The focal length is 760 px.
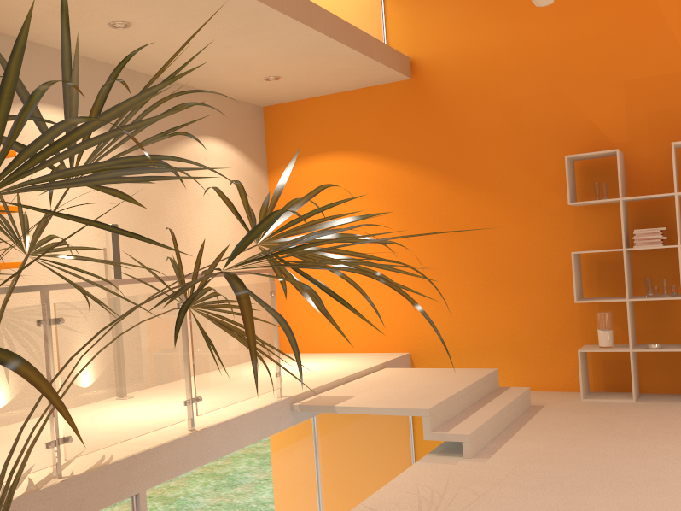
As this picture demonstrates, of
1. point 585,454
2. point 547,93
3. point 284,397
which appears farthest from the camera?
point 547,93

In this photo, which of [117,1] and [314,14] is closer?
[117,1]

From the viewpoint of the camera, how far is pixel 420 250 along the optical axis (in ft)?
23.7

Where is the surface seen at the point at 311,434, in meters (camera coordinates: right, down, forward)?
(-0.22, 1.32, 5.55)

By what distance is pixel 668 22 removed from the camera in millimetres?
6241

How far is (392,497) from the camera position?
13.1 feet

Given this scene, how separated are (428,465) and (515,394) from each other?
5.10 ft

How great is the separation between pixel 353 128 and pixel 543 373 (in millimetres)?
2938

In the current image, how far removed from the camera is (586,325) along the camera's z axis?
6568mm

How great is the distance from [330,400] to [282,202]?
3.08 m

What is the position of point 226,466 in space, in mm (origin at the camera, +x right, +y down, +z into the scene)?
(-697, 1292, 4587)

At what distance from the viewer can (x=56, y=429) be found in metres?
3.45

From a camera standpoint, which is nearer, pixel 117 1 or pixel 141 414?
pixel 141 414

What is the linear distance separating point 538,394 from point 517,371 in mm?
307

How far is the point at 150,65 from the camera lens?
6.09 metres

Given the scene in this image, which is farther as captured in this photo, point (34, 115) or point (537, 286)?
point (537, 286)

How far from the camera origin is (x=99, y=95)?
1.99m

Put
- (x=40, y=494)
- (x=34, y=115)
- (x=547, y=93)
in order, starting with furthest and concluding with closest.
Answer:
(x=547, y=93)
(x=40, y=494)
(x=34, y=115)

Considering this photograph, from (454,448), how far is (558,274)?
2.34m

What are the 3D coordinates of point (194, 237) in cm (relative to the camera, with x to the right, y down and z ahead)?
(-131, -16, 676)

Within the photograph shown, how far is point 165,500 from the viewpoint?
4.07 meters

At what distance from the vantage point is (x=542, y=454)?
4.67m

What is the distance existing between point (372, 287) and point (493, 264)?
122cm
